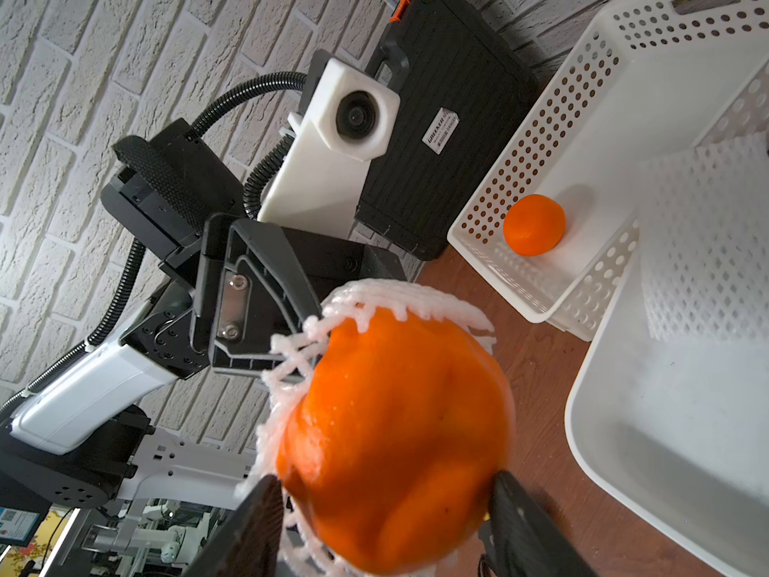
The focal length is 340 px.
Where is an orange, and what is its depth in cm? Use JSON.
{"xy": [395, 444], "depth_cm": 8.4}
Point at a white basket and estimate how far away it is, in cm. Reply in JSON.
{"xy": [665, 81], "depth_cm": 39.8}
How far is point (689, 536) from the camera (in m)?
0.198
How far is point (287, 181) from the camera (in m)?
0.169
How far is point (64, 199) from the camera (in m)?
0.569
